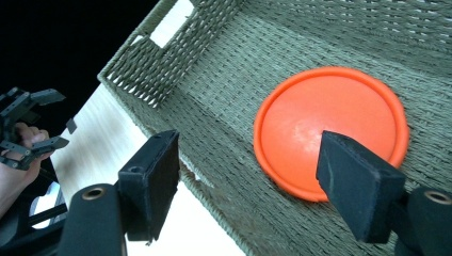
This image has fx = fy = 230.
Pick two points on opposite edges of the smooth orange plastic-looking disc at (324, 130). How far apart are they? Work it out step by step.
Actual size ≈ 14.8 cm
Edge pixels: (259, 162), (396, 97)
Apparent size = sqrt((396 - 259)^2 + (162 - 97)^2) = 152 px
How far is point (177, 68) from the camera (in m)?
0.384
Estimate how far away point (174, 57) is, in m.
0.368
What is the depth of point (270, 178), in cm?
27.0
